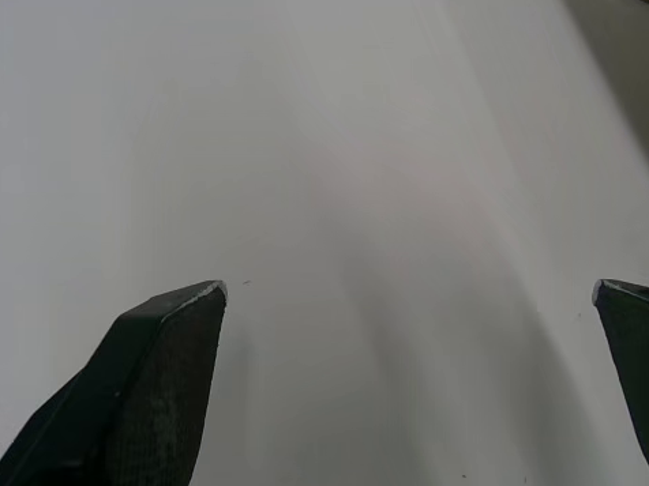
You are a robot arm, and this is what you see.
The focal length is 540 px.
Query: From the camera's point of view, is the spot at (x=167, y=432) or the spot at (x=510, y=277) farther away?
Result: spot at (x=510, y=277)
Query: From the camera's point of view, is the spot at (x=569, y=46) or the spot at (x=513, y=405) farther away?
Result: spot at (x=569, y=46)
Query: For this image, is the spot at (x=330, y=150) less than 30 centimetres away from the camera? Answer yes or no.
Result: Yes.
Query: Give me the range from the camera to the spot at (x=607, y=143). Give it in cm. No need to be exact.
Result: 14
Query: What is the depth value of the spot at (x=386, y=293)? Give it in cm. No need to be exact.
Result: 14
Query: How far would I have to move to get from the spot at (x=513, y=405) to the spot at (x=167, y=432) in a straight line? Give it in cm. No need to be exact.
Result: 8
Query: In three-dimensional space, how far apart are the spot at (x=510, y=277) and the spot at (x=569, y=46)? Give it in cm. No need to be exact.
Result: 8
